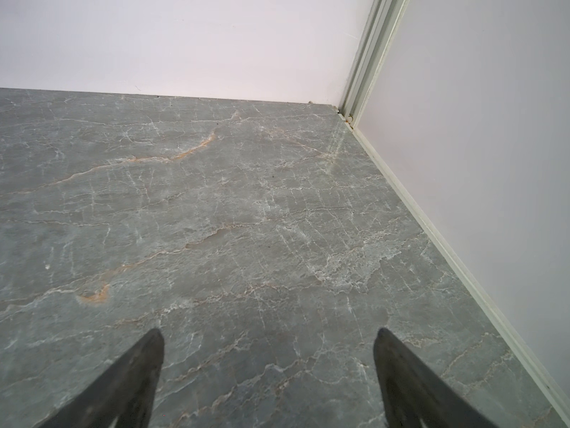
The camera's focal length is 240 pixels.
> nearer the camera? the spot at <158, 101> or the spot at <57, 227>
the spot at <57, 227>
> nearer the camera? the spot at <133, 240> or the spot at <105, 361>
the spot at <105, 361>
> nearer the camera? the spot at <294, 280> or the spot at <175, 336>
the spot at <175, 336>
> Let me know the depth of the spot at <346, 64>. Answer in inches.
16.5 in
